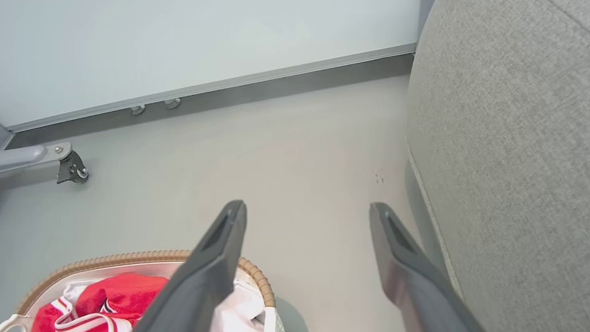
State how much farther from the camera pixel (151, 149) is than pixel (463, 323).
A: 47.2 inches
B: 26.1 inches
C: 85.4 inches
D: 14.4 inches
B: 26.1 inches
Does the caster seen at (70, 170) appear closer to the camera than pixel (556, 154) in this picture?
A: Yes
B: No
B: No
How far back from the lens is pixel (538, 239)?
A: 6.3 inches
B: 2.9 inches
A: 6.3 inches
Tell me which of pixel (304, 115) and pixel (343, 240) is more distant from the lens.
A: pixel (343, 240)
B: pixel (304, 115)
B: pixel (304, 115)
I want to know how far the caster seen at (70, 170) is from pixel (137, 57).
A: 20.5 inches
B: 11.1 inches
B: 11.1 inches
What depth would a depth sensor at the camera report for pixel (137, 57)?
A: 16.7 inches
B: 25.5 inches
B: 25.5 inches
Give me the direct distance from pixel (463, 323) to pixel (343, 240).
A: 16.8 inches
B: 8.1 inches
A: 16.8 inches
